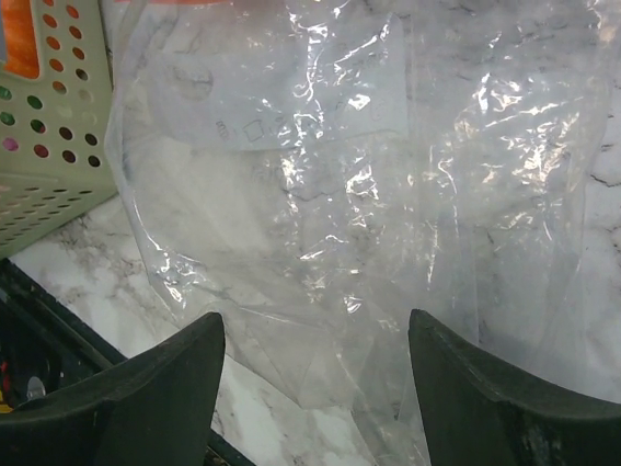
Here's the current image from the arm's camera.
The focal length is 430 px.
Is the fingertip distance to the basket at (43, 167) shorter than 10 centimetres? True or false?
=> False.
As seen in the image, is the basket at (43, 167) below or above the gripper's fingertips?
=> Above.
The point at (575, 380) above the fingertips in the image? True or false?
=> False.
